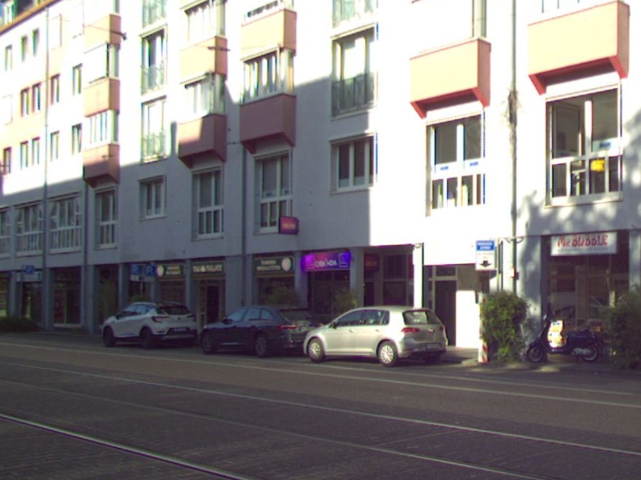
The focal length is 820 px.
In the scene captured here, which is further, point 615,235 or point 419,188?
point 419,188

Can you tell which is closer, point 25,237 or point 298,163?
point 298,163

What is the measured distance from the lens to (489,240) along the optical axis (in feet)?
67.3

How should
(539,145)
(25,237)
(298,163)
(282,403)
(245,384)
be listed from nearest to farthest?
(282,403)
(539,145)
(245,384)
(298,163)
(25,237)

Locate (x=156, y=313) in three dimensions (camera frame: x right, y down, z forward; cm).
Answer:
(-635, 291, 3466)

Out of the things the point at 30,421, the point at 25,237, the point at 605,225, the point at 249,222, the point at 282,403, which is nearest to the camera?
the point at 30,421

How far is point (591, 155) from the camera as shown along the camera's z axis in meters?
18.4

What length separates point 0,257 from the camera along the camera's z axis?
160 ft

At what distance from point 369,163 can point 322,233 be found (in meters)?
2.72

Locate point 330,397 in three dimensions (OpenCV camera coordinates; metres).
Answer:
(0.25, 3.35, 17.98)

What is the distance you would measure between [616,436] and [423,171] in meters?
12.5

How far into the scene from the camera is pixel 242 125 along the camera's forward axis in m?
29.0

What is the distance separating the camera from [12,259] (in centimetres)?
4662

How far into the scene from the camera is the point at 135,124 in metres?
36.5

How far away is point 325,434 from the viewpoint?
11064 millimetres

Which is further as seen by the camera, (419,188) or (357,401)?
(419,188)

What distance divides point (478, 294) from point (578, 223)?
6.52m

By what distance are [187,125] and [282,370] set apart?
12.7 meters

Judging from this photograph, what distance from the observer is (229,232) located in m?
30.3

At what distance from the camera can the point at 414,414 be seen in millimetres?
14458

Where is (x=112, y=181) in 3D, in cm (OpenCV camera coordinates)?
(-855, -235, 3731)

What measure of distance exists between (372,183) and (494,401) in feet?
29.4

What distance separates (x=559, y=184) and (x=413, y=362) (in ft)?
18.0
